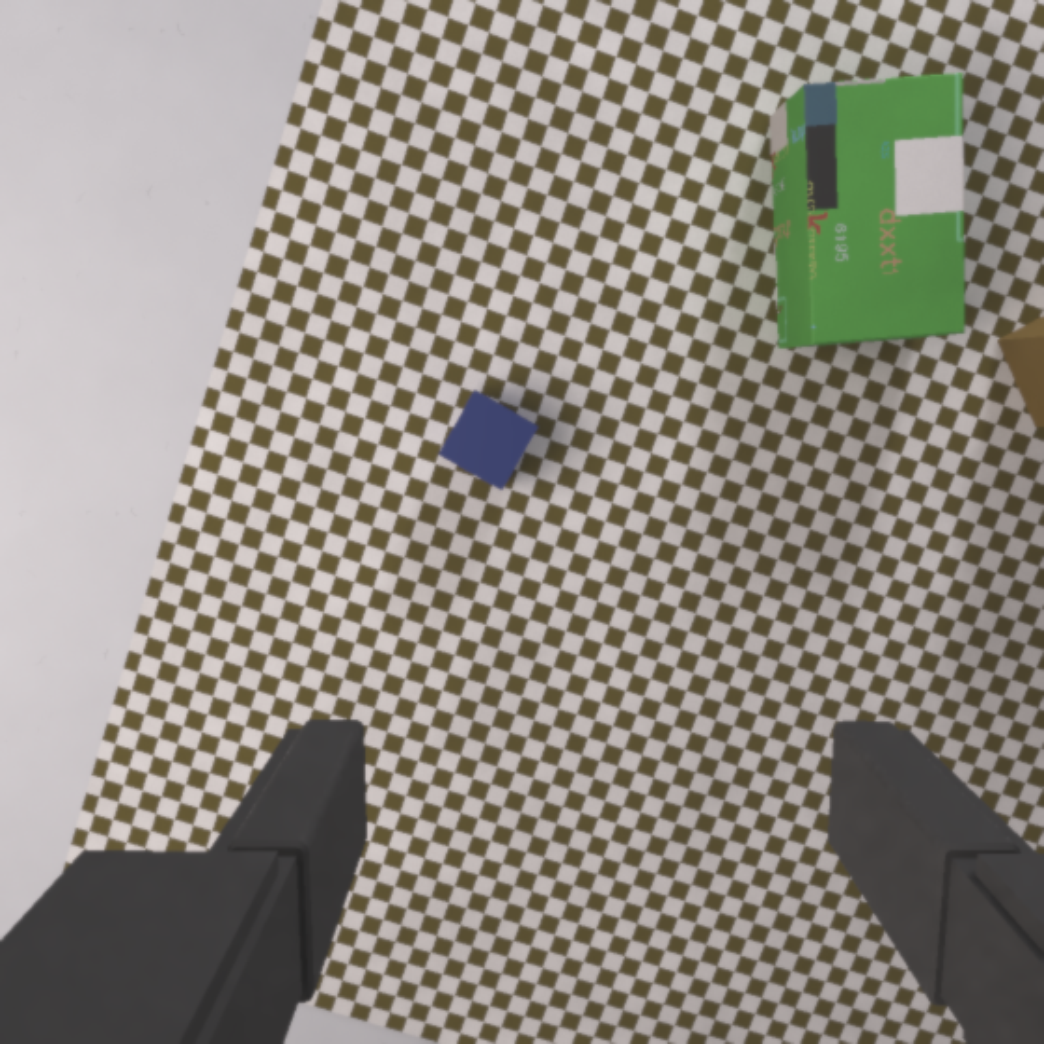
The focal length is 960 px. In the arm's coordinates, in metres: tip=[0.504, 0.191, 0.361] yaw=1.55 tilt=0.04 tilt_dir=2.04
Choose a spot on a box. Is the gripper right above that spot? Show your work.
Box: pixel (869, 211)
Going straight down, the gripper lands at: (528, 516)
Error right in the image ≈ 0.122 m
Error up in the image ≈ 0.118 m
Image right, in the arm's axes = (cos(yaw), sin(yaw)) = (cos(1.55), sin(1.55)) = (0.021, 1.000)
Image up, in the arm's axes = (-sin(yaw), cos(yaw)) = (-1.000, 0.021)
Move = error right * image right + error up * image up = 0.122 * (0.021, 1.000) + 0.118 * (-1.000, 0.021) = (-0.115, 0.124) m
New position = tip + move = (0.504, 0.191) + (-0.115, 0.124) = (0.389, 0.315) m
Length of the move = sqrt((-0.115)^2 + 0.124^2) = 0.169 m
Lined up (within 0.02 m)? 0.169 >= 0.02, so no
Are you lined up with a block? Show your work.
Block: pixel (487, 440)
Going straight down, the gripper lands at: (528, 516)
Error right in the image ≈ -0.017 m
Error up in the image ≈ 0.034 m
Image right, in the arm's axes = (cos(yaw), sin(yaw)) = (cos(1.55), sin(1.55)) = (0.021, 1.000)
Image up, in the arm's axes = (-sin(yaw), cos(yaw)) = (-1.000, 0.021)
Move = error right * image right + error up * image up = -0.017 * (0.021, 1.000) + 0.034 * (-1.000, 0.021) = (-0.034, -0.016) m
New position = tip + move = (0.504, 0.191) + (-0.034, -0.016) = (0.470, 0.175) m
Length of the move = sqrt((-0.034)^2 + (-0.016)^2) = 0.038 m
Lined up (within 0.02 m)? 0.038 >= 0.02, so no
